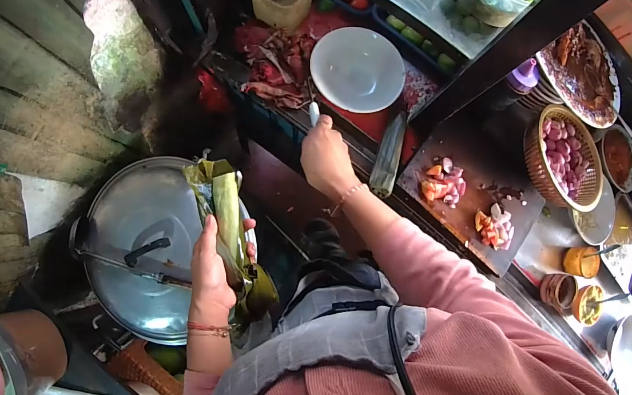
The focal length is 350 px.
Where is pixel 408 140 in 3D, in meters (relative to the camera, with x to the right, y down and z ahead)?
(0.161, -0.101, 0.592)

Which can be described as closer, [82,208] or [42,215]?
[42,215]

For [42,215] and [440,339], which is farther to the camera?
[42,215]

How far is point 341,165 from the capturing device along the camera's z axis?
466 mm

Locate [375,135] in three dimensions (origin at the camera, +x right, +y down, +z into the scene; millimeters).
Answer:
(102, -106, 584)

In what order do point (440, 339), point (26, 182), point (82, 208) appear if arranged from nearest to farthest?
point (440, 339), point (26, 182), point (82, 208)

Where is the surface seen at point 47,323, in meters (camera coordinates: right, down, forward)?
(-0.522, 0.240, 0.504)

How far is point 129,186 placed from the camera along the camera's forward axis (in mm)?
615

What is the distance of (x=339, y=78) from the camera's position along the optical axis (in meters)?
0.56

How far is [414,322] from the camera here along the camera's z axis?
0.25 meters

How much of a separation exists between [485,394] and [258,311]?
0.34m

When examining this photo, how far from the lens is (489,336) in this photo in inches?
8.40

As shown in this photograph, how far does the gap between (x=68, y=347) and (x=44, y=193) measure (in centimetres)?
31.6

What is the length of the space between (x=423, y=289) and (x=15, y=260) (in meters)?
0.74

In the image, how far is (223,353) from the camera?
1.276ft

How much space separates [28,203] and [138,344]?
67.7 centimetres

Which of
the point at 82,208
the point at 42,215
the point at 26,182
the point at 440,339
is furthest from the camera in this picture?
the point at 82,208

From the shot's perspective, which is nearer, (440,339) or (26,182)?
(440,339)

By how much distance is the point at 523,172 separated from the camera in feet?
1.85

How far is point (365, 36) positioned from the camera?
0.56 metres

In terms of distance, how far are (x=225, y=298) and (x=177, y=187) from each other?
28.9 centimetres

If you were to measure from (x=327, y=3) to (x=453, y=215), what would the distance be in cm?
44.2

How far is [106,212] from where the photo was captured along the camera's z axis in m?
0.60
